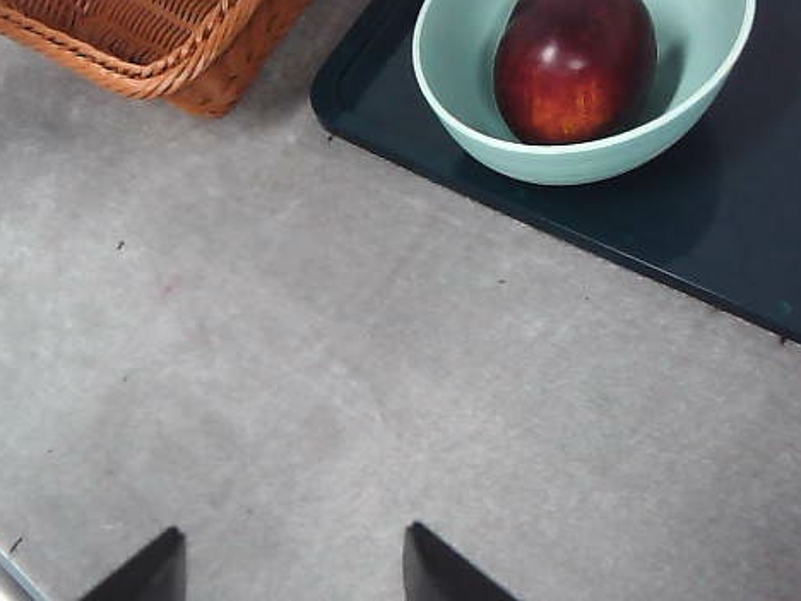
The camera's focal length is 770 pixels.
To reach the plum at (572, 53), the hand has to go right.
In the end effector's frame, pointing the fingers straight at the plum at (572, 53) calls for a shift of 10 centimetres to the right and 8 centimetres up.
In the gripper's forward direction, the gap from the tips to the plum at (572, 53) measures 20 centimetres.
